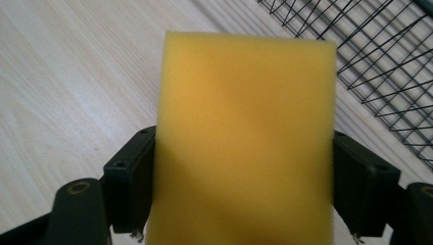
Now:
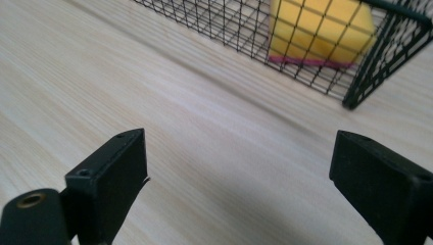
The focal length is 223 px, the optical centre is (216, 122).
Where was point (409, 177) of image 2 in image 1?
on the gripper
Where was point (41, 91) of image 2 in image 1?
[118, 85]
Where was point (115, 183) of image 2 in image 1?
on the gripper
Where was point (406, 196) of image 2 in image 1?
on the gripper
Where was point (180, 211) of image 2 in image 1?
out of view
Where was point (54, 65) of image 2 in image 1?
[132, 53]
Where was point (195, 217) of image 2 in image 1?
out of view
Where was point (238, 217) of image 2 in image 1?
out of view
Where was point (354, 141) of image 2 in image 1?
on the gripper
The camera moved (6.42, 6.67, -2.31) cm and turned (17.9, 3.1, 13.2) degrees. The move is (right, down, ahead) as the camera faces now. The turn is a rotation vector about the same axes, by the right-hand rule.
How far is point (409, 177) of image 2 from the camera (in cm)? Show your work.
In image 1: it moves with the camera, so can't triangulate
Estimated depth ≈ 6.0 cm
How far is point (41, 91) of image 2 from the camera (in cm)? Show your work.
In image 1: (118, 85)
Lens distortion: small
Corrected for the turn = (118, 85) rotated by (-17.9, -3.1, -13.2) degrees = (104, 180)
Shift in y = 180 - 91 = 89 px
Pixels from centre = 180 - 122 = 58 px
Depth = (focal length * move down - pixels from centre * move ahead) / shift = (223 * 6.67 - 58 * (-2.31)) / 89 = (1487.41 - (-133.98)) / 89 = 1621.39 / 89 = 18.2 cm
